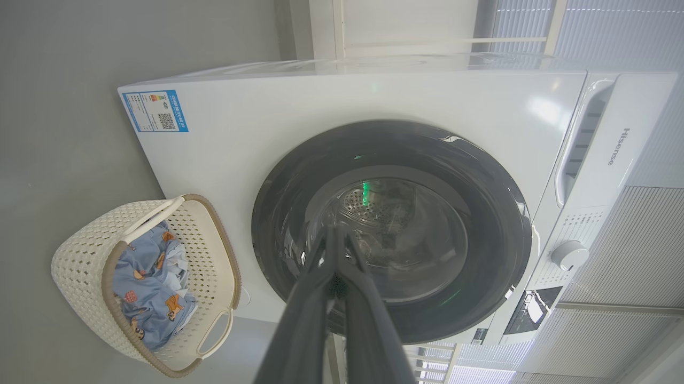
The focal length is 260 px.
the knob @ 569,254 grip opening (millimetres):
50
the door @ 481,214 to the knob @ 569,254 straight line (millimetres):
176
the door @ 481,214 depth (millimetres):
385
